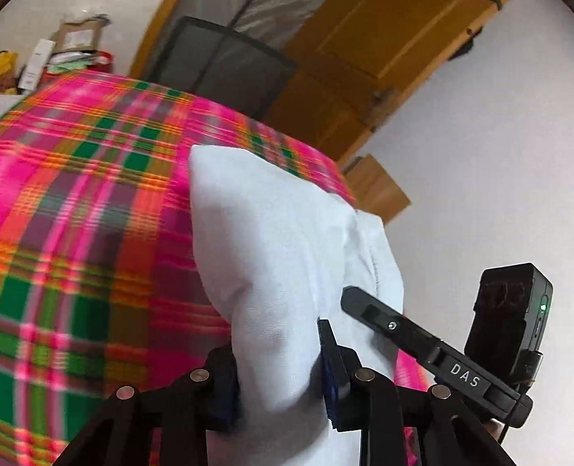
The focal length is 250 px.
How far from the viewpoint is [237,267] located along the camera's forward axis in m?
0.11

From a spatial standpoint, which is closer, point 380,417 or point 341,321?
point 380,417

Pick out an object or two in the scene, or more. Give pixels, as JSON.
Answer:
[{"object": "white garment", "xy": [270, 233]}, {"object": "dark mesh panel", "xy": [221, 61]}]

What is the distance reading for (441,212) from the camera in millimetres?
867

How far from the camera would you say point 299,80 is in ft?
3.73

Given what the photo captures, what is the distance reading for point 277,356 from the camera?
0.09 metres

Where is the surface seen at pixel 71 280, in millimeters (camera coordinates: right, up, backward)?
(-169, -32, -142)

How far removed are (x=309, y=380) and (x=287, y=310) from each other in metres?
0.03

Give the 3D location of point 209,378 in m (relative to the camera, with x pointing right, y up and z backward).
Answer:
(-0.027, -0.049, -0.073)

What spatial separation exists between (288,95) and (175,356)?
1.32m

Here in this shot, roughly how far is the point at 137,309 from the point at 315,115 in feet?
3.42

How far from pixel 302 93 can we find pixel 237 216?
1.19 meters

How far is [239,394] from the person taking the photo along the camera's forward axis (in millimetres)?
80

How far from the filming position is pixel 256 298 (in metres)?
0.10

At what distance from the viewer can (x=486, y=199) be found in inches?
28.46

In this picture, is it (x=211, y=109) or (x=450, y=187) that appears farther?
(x=450, y=187)

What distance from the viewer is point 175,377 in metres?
0.15

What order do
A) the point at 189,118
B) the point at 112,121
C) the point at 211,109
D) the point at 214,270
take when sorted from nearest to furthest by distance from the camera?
the point at 214,270
the point at 112,121
the point at 189,118
the point at 211,109
